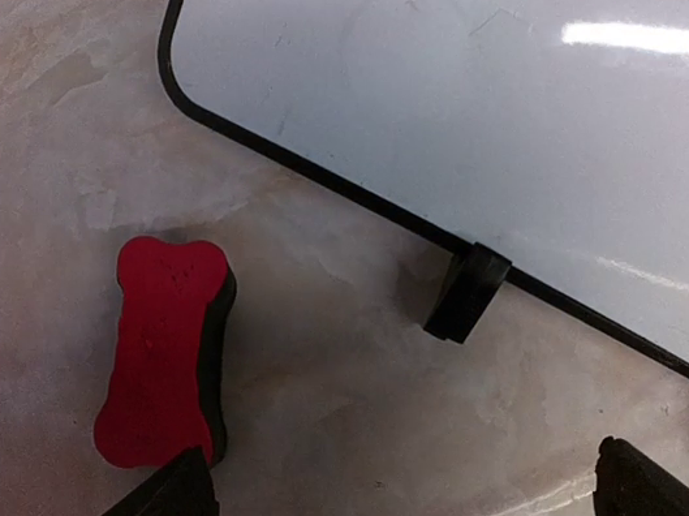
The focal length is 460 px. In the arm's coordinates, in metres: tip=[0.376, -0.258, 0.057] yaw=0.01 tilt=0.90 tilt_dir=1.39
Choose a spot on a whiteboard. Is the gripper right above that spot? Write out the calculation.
Whiteboard: pixel (586, 106)
Where the gripper would land: (369, 465)
Offset right in the picture ≈ 0.053 m
Offset up in the picture ≈ 0.097 m
Picture right, in the arm's axes = (cos(yaw), sin(yaw)) = (cos(0.01), sin(0.01)) = (1.000, 0.010)
Picture up, in the arm's axes = (-sin(yaw), cos(yaw)) = (-0.010, 1.000)
Move = offset right × picture right + offset up × picture up = 0.053 × (1.000, 0.010) + 0.097 × (-0.010, 1.000) = (0.052, 0.098) m
Goal = tip + move = (0.376, -0.258) + (0.052, 0.098) = (0.428, -0.160) m
Distance to move = √(0.052² + 0.098²) = 0.111 m
Lined up (within 0.02 m)? 0.111 ≥ 0.02, so no
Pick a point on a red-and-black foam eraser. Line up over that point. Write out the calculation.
Red-and-black foam eraser: pixel (160, 409)
Where the gripper would land: (369, 465)
Offset right in the picture ≈ -0.063 m
Offset up in the picture ≈ 0.014 m
Picture right, in the arm's axes = (cos(yaw), sin(yaw)) = (cos(0.01), sin(0.01)) = (1.000, 0.010)
Picture up, in the arm's axes = (-sin(yaw), cos(yaw)) = (-0.010, 1.000)
Move = offset right × picture right + offset up × picture up = -0.063 × (1.000, 0.010) + 0.014 × (-0.010, 1.000) = (-0.063, 0.013) m
Goal = tip + move = (0.376, -0.258) + (-0.063, 0.013) = (0.313, -0.245) m
Distance to move = √((-0.063)² + 0.013²) = 0.064 m
Lined up before moving (within 0.02 m)? 0.064 ≥ 0.02, so no
